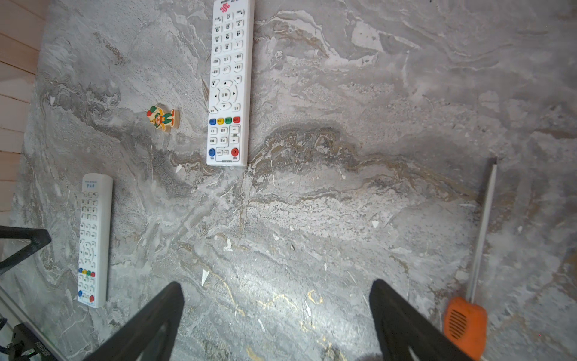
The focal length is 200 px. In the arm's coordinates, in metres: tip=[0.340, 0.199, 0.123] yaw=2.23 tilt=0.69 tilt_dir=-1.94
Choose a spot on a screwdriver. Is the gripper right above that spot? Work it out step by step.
Screwdriver: at (465, 325)
Where the gripper would land: (317, 245)
Gap right in the image ≈ 0.103 m
Gap up in the image ≈ -0.039 m
Image right, in the arm's axes = (cos(yaw), sin(yaw)) = (cos(2.23), sin(2.23)) = (-0.612, 0.790)
Image up, in the arm's axes = (-sin(yaw), cos(yaw)) = (-0.790, -0.612)
Move = gap right × image right + gap up × image up = 0.103 × (-0.612, 0.790) + (-0.039) × (-0.790, -0.612) = (-0.032, 0.105) m
Goal = tip + move = (0.340, 0.199) + (-0.032, 0.105) = (0.308, 0.304) m
Distance to move = √((-0.032)² + 0.105²) = 0.110 m
Lined up (within 0.02 m)? 0.110 ≥ 0.02, so no
